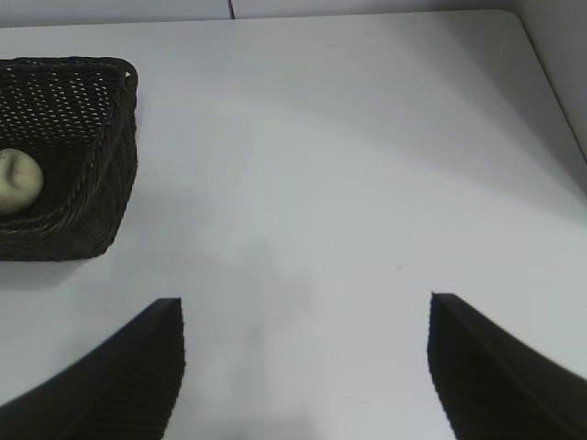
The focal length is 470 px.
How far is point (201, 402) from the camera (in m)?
0.33
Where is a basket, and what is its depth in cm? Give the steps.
Pixel: (66, 107)
Opposite edges: (68, 58), (68, 259)
Span in pixels = 259 − 58 = 201 px
Actual span ≈ 18.1 cm
Depth = focal length × actual span ÷ span in pixels = 470 × 18.1 ÷ 201 = 42.3 cm
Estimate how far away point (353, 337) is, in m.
0.35
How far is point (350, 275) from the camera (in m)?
0.39
